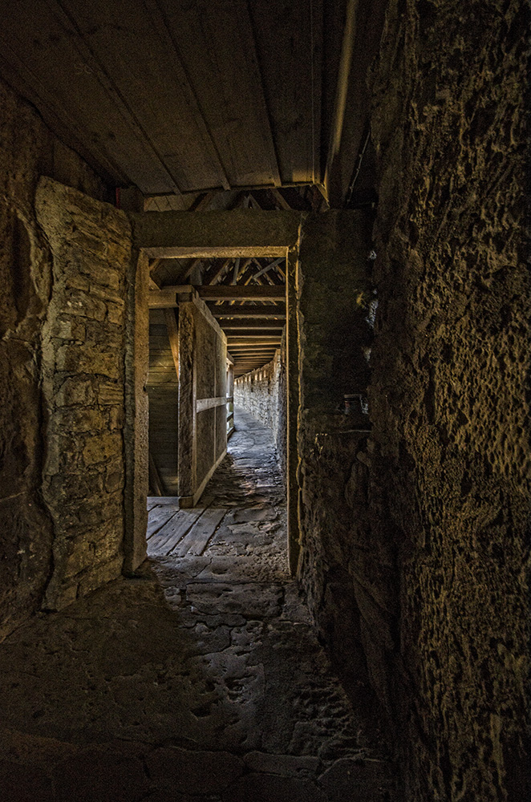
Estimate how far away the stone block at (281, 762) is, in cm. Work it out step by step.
Opposite edges: (243, 760), (318, 767)
Physical size ~ 29.4 cm
Apparent size = sqrt((318 - 243)**2 + (767 - 760)**2) = 75 px
Focal length ~ 310 px
Distance from the camera = focal length * physical size / apparent size = 310 * 29.4 / 75 = 121.5 cm
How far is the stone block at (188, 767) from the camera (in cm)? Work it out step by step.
Opposite edges: (146, 761), (242, 770)
Physical size ~ 37.2 cm
Apparent size = sqrt((242 - 146)**2 + (770 - 761)**2) = 96 px
Distance from the camera = focal length * physical size / apparent size = 310 * 37.2 / 96 = 120.1 cm
